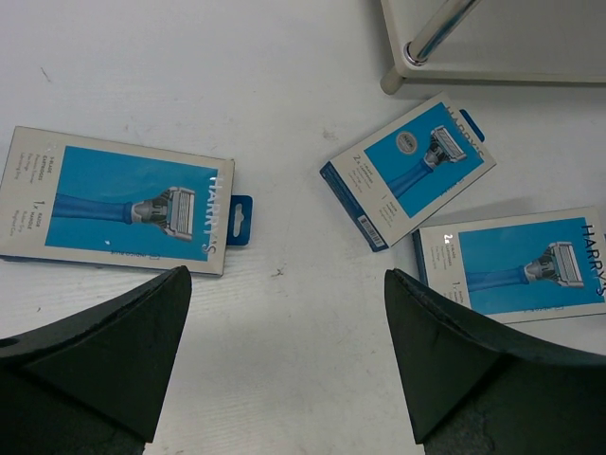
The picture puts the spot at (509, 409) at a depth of 2.4 in.
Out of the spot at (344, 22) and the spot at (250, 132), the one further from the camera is the spot at (344, 22).
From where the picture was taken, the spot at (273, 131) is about 16.4 in away.
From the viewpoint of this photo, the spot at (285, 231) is 15.7 in away.
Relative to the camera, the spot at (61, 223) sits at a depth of 12.3 in.
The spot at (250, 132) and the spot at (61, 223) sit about 8.0 in from each other.
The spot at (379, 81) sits 18.5 in from the camera.
